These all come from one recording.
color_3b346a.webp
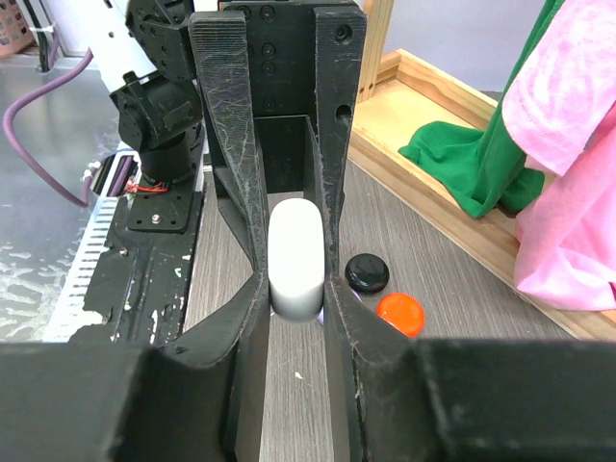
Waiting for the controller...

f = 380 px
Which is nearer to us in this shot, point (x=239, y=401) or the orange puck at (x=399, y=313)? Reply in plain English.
In this photo, of point (x=239, y=401) and the orange puck at (x=399, y=313), the one closer to the camera is point (x=239, y=401).
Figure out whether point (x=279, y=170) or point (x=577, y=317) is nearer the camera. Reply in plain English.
Between point (x=577, y=317) and point (x=279, y=170), the lens is nearest to point (x=279, y=170).
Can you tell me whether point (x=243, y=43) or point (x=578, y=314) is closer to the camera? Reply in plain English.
Weighing point (x=243, y=43) against point (x=578, y=314) for camera distance, the nearer is point (x=243, y=43).
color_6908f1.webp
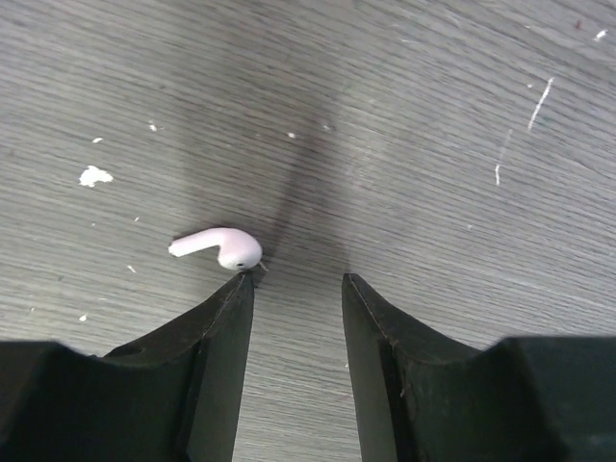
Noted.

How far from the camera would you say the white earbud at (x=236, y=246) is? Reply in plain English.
The camera is separated from the white earbud at (x=236, y=246) by 0.140 m.
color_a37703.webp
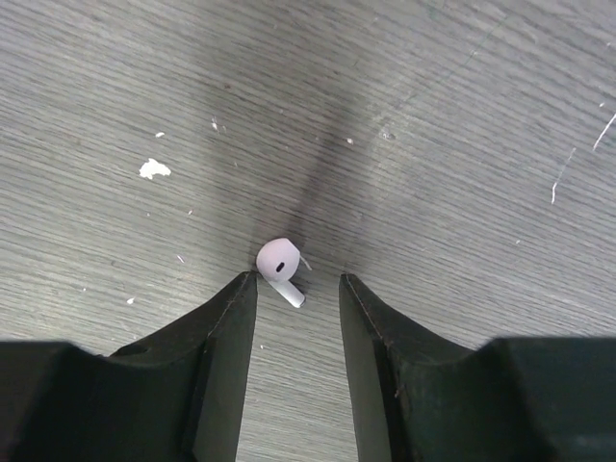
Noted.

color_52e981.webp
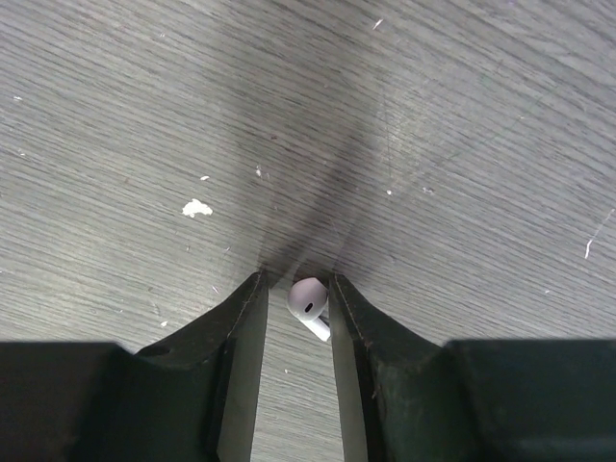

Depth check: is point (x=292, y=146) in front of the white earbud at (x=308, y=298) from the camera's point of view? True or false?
True.
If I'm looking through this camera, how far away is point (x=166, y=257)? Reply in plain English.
The distance between the lens and point (x=166, y=257) is 0.147 m.
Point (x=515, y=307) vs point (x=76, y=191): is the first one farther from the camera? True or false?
True.
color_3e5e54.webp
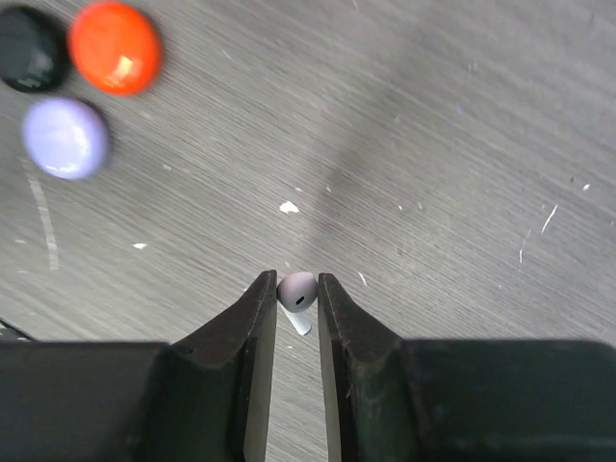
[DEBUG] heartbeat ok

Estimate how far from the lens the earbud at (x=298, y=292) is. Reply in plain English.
The earbud at (x=298, y=292) appears at a camera distance of 0.145 m.
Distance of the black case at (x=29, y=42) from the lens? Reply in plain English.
Relative to the camera, the black case at (x=29, y=42) sits at a depth of 0.212 m.
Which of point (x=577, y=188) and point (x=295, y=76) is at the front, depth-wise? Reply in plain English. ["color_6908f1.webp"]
Looking at point (x=577, y=188) and point (x=295, y=76), what sits nearer the lens is point (x=295, y=76).
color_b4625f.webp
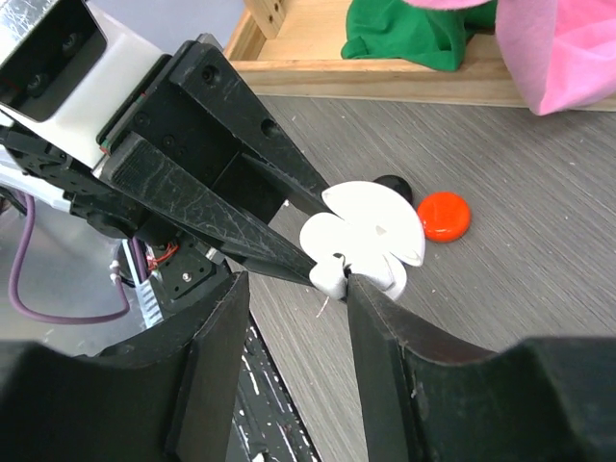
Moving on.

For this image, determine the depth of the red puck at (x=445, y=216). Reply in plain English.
Relative to the camera, the red puck at (x=445, y=216) sits at a depth of 0.353 m.
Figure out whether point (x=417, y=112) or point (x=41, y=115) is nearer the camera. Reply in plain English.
Comparing how far point (x=41, y=115) and point (x=417, y=112) are from the camera, the nearer is point (x=41, y=115).
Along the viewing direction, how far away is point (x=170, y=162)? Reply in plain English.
Point (x=170, y=162) is at a depth of 0.151 m.
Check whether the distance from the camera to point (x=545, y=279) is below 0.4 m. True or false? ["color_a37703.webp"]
True.
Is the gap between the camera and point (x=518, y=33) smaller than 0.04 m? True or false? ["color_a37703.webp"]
False.
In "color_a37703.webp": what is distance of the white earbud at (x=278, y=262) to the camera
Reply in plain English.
The white earbud at (x=278, y=262) lies at roughly 0.143 m from the camera.
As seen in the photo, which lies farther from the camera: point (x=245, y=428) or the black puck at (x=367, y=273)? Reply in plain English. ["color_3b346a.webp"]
Checking point (x=245, y=428) against the black puck at (x=367, y=273), the farther from the camera turns out to be the black puck at (x=367, y=273).
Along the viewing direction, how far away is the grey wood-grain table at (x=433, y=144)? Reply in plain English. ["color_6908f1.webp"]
Looking through the camera, the grey wood-grain table at (x=433, y=144) is about 0.131 m away.
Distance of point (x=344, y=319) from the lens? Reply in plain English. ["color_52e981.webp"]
The depth of point (x=344, y=319) is 0.098 m.
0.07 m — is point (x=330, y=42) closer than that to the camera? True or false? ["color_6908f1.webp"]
False.
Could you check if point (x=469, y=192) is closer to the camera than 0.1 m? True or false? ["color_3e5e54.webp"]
False.
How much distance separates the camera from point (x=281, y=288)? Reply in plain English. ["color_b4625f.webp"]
The distance from the camera to point (x=281, y=288) comes out to 0.415 m.
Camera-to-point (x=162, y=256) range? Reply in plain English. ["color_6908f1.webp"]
The estimated depth of point (x=162, y=256) from the camera is 0.143 m.
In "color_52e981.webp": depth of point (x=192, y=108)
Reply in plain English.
From the lens, point (x=192, y=108) is about 0.115 m away.
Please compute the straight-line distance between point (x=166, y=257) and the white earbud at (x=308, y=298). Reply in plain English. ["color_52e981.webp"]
The distance separating point (x=166, y=257) and the white earbud at (x=308, y=298) is roughly 0.057 m.
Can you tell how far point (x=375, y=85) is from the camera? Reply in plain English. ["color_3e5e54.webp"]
The distance from the camera to point (x=375, y=85) comes out to 0.213 m.
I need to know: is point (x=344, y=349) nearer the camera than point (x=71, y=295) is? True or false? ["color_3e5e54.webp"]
True.
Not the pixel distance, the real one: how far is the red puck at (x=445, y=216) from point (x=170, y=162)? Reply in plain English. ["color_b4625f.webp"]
Taking depth into account, the red puck at (x=445, y=216) and point (x=170, y=162) are 0.275 m apart.
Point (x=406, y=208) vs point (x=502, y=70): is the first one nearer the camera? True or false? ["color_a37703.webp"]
False.
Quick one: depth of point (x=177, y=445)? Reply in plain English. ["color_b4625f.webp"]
The depth of point (x=177, y=445) is 0.070 m.
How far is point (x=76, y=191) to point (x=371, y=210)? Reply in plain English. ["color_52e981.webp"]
Point (x=76, y=191) and point (x=371, y=210) are 0.104 m apart.
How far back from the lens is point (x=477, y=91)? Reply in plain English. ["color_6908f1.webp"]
Along the camera's viewing axis, point (x=477, y=91) is 0.124 m out.
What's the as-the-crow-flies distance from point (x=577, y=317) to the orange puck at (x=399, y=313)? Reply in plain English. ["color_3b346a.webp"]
Point (x=577, y=317) and the orange puck at (x=399, y=313) sit about 0.185 m from each other.
